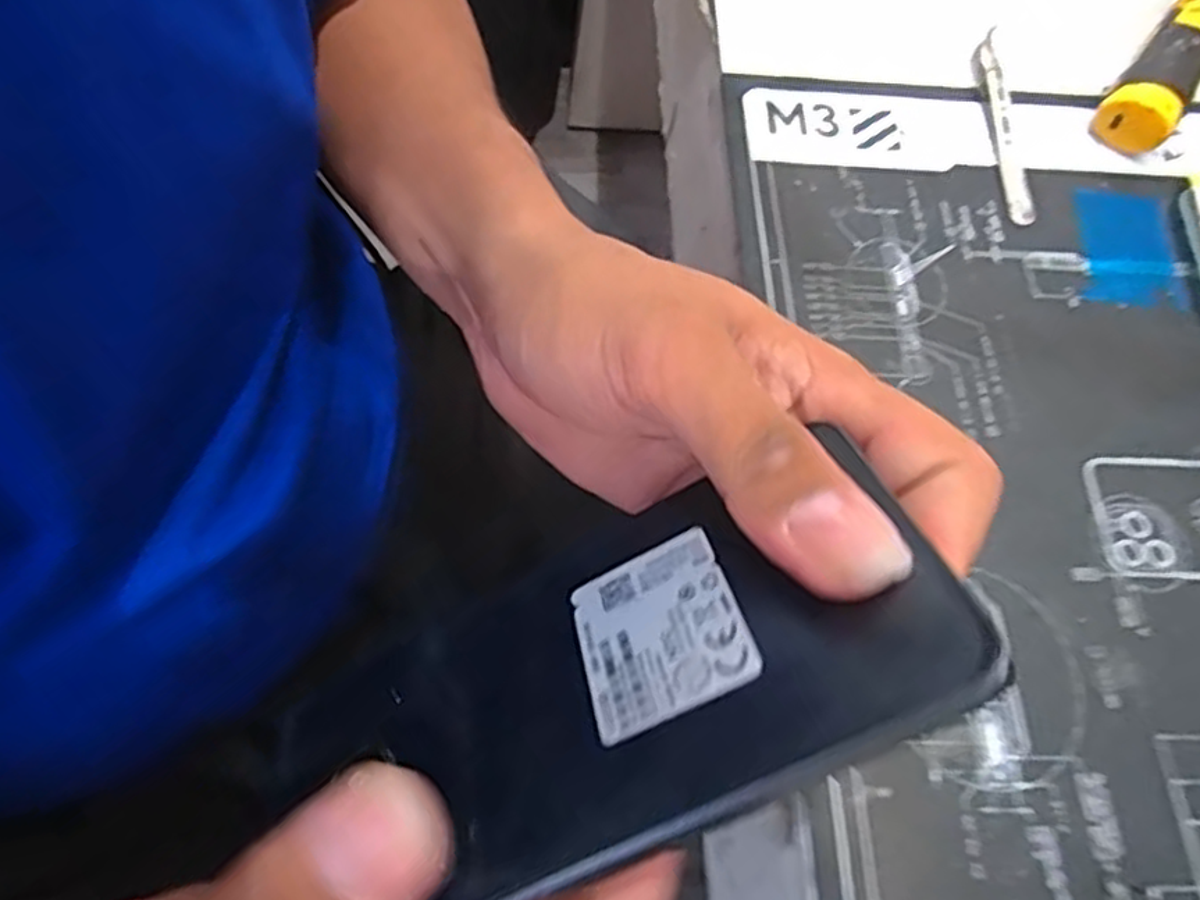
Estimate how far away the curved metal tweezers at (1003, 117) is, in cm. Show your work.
Edges: (982, 38), (1024, 227)
Physical span parallel to the image plane ≈ 9.1 cm
Span in the image = √((1024 − 982)² + (227 − 38)²) = 194 px
Focal length ≈ 810 px
Distance = focal length × physical span ÷ span in the image = 810 × 9.1 ÷ 194 = 38.0 cm
